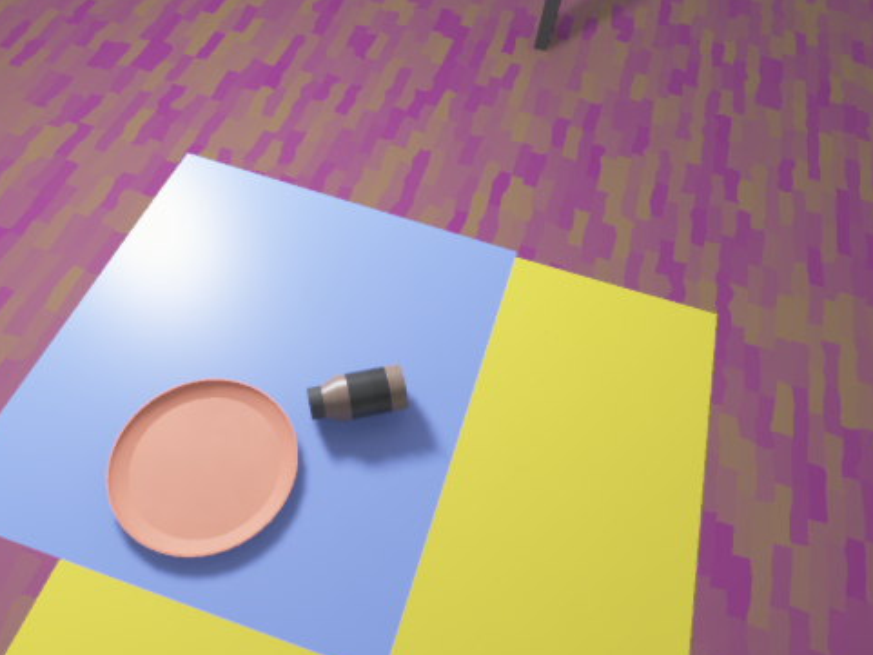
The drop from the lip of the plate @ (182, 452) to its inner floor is 0.01 meters.
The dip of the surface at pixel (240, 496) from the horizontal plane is 0 deg.
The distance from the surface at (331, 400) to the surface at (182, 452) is 0.14 meters.
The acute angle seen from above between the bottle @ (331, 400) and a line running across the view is 15 deg.
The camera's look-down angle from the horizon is 59 deg.
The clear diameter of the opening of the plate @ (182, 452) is 0.16 meters.
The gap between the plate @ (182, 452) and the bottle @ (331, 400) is 0.02 meters.
